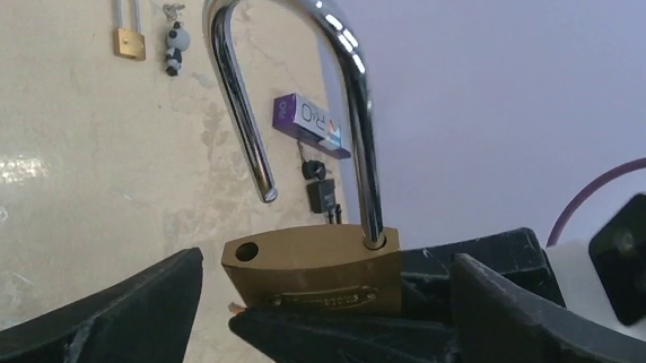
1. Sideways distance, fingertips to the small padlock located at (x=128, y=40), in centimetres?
21.2 centimetres left
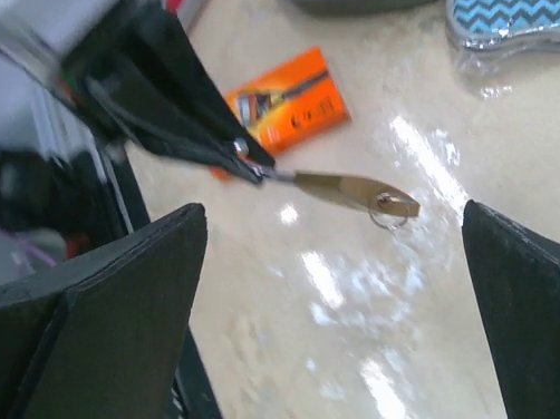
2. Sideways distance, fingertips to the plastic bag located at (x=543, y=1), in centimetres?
19.5 centimetres right
